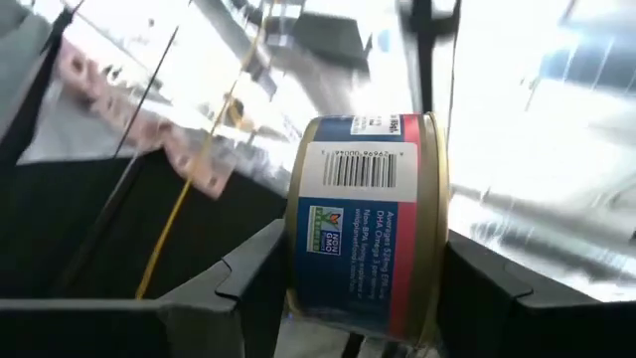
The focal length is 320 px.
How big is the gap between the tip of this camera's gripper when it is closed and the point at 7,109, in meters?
1.12

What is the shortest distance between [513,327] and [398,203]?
1.53 inches

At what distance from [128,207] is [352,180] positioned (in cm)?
145.6

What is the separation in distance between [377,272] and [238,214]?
5.069 ft

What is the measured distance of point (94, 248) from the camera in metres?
1.24

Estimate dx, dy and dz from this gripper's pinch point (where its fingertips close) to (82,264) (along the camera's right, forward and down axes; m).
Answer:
(-0.915, 1.101, 0.289)

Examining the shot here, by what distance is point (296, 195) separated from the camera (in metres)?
0.09

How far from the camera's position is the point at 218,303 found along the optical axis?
0.183ft

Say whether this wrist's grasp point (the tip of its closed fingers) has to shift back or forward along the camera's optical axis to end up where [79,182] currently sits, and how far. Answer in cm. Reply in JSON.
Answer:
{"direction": "forward", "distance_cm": 99.5}

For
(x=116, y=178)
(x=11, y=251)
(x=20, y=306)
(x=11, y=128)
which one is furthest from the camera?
(x=116, y=178)

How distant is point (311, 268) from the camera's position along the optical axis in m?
0.09

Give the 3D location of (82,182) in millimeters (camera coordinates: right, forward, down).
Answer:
(-834, 1117, -2)

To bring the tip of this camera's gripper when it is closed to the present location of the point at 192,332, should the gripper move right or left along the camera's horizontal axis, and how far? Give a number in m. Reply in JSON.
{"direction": "left", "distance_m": 0.027}

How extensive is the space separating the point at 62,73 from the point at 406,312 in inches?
46.31

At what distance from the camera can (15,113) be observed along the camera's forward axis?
2.785 feet

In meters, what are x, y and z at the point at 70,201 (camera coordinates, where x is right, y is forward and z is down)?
(-0.873, 1.108, 0.064)

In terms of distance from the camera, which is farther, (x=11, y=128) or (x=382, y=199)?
(x=11, y=128)

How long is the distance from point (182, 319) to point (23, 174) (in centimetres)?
122.8

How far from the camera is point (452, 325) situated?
0.261 feet

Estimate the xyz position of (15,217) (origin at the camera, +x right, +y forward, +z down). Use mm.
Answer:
(-922, 961, 103)

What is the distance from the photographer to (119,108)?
1.09m

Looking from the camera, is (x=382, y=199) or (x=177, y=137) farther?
(x=177, y=137)

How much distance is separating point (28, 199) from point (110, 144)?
28.6 cm

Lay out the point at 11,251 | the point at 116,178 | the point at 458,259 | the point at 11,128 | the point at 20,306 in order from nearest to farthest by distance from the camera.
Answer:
the point at 20,306 → the point at 458,259 → the point at 11,128 → the point at 11,251 → the point at 116,178

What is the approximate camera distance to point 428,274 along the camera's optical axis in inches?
3.36

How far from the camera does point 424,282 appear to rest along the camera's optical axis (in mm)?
86

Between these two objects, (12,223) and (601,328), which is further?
(12,223)
